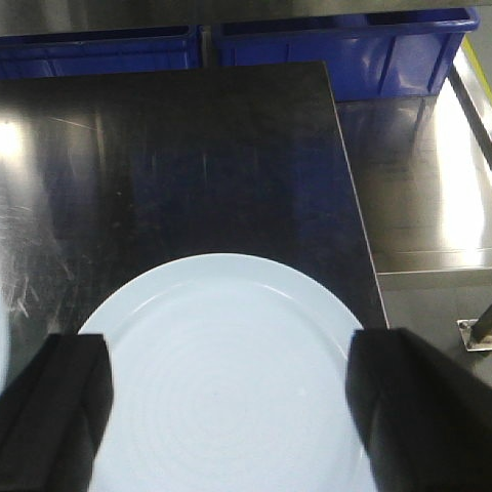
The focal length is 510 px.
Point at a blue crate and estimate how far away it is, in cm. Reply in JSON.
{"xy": [392, 53], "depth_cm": 98.1}
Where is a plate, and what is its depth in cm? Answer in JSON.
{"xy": [228, 343], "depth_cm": 30.9}
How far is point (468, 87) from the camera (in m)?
1.05
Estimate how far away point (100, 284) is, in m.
0.34
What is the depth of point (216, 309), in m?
0.32
